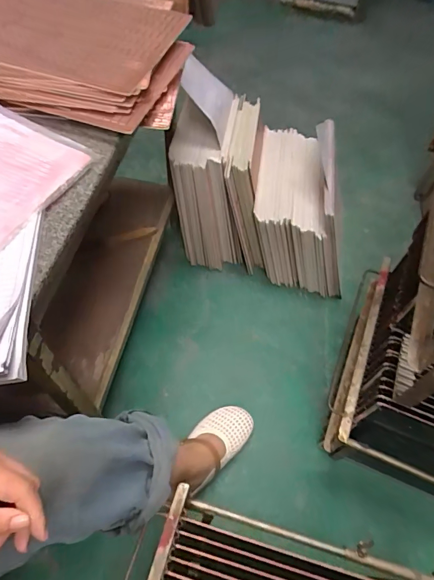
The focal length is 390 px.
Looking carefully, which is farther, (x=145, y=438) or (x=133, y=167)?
(x=133, y=167)

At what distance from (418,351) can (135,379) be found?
0.596m

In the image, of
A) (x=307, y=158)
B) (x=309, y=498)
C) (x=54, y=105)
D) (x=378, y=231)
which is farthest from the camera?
(x=378, y=231)

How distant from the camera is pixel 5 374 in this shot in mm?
334

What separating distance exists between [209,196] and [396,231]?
624mm

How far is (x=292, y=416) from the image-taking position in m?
0.833

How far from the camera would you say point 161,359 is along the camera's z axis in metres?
0.895

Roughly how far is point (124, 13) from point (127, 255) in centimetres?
43.4

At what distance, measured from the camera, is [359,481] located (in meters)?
0.769

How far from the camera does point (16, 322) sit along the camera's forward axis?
1.148ft

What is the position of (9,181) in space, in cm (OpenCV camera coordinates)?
(-24.0, -12.5, 44.8)

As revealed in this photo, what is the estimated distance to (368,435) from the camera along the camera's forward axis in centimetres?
67.9

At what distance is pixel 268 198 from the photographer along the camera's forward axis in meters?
0.905

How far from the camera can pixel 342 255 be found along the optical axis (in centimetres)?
118.3

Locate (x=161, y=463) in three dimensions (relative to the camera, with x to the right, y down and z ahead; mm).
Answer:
(-75, 236, 529)

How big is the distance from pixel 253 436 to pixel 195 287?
38.6 cm

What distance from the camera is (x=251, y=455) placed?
79.8 centimetres

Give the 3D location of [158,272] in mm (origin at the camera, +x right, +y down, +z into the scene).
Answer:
(-153, -45, 1011)

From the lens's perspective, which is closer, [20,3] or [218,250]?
[20,3]

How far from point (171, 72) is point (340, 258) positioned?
2.602ft

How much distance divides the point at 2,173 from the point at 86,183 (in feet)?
0.311

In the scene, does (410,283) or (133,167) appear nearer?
(410,283)

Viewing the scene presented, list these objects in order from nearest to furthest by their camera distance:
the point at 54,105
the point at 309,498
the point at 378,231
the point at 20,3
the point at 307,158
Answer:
the point at 54,105 < the point at 20,3 < the point at 309,498 < the point at 307,158 < the point at 378,231
